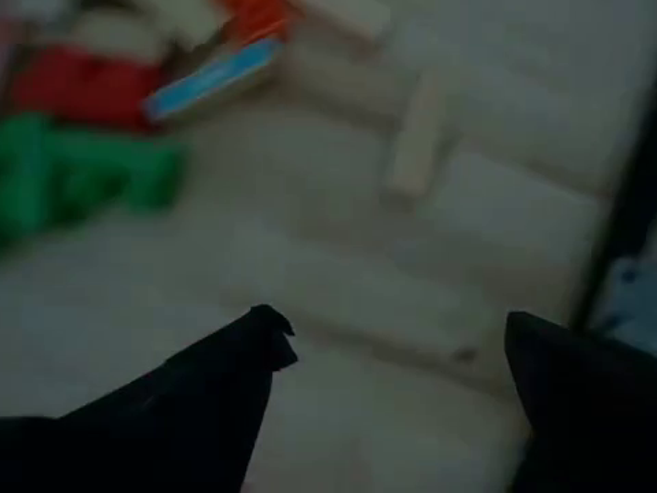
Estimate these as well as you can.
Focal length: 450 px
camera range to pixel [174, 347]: 282 mm.
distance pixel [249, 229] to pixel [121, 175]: 77 mm.
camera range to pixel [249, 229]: 282 mm.
